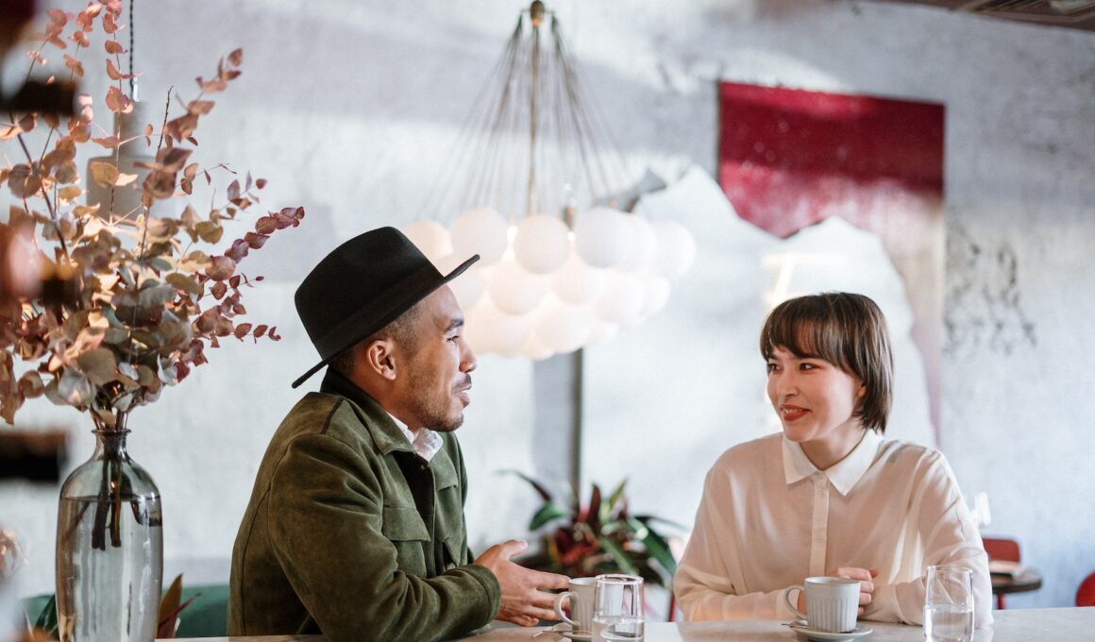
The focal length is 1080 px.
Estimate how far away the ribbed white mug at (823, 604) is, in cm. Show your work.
Edge pixels: (795, 612), (858, 612)
Real size ≈ 9.6 cm
Size in pixels = 858 - 795 = 63 px
Depth = focal length × real size / size in pixels = 1080 × 9.6 / 63 = 164.6 cm
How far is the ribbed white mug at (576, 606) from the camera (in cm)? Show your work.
Edge pixels: (576, 578), (576, 631)
Real size ≈ 7.7 cm
Size in pixels = 631 - 578 = 53 px
Depth = focal length × real size / size in pixels = 1080 × 7.7 / 53 = 156.9 cm
